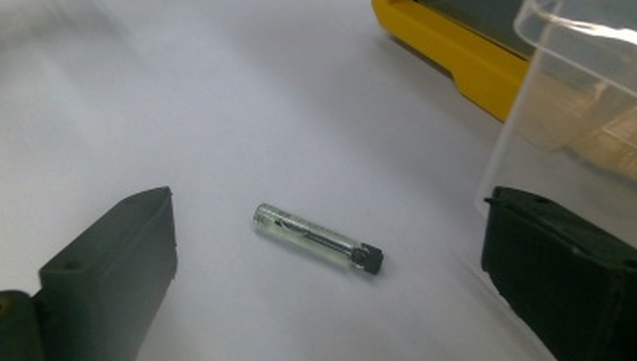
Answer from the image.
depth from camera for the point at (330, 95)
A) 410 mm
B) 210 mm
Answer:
B
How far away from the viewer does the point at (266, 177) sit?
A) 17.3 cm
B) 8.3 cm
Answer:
A
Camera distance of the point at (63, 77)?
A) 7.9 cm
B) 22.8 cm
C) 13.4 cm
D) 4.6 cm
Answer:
B
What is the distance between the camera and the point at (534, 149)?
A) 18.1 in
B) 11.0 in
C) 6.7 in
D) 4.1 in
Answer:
C
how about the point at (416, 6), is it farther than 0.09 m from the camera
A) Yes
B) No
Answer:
A
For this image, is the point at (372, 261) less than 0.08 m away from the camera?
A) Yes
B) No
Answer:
B
